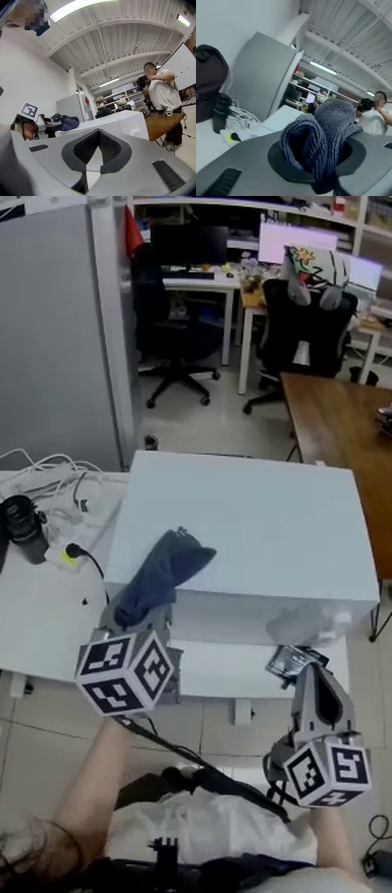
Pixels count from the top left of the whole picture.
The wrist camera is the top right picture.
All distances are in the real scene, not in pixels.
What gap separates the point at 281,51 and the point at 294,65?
7.70 inches

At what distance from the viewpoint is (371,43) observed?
0.936 m

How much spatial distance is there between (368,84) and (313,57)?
10.787ft

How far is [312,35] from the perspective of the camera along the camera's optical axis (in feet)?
5.695

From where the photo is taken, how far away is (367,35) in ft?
2.708

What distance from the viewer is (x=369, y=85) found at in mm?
2709

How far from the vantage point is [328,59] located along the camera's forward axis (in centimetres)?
270.7

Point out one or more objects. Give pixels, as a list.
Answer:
- cloth (324,139)

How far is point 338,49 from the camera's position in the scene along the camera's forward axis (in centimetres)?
172.7

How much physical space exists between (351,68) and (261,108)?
11.219 feet

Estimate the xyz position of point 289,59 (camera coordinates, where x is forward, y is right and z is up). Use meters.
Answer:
(0.687, -0.053, 0.375)

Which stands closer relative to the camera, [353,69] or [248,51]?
[248,51]

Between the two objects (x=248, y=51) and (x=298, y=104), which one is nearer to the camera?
(x=248, y=51)

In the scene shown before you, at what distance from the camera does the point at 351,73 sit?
2753 millimetres

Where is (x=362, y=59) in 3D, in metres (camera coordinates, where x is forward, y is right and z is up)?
(1.579, 2.179, 1.249)

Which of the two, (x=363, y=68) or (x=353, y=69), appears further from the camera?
(x=353, y=69)

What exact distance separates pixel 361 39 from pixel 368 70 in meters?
1.278

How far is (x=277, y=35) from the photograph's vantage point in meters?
1.124
